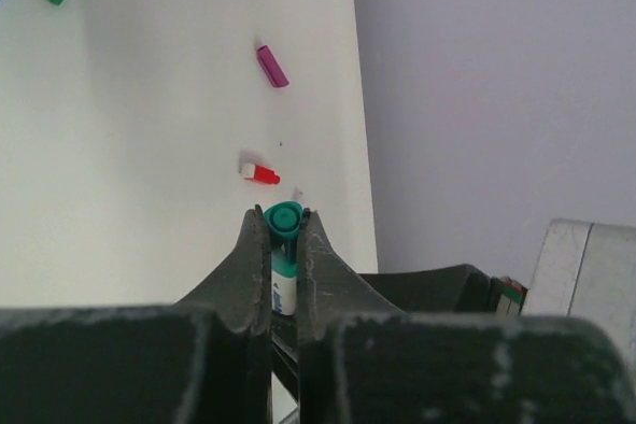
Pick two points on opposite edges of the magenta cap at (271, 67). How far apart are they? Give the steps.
Real size ≈ 4.4 cm
Opposite edges: (257, 43), (282, 87)
Size in pixels = √((282 − 257)² + (87 − 43)²) = 51 px
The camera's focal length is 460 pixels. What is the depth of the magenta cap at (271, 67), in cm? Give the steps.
Distance = focal length × real size / size in pixels = 460 × 4.4 / 51 = 39.7 cm
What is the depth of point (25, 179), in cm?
25.0
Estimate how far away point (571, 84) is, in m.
0.486
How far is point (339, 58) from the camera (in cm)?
50.2
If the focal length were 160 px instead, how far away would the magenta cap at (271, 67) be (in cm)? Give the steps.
Distance = focal length × real size / size in pixels = 160 × 4.4 / 51 = 13.8 cm
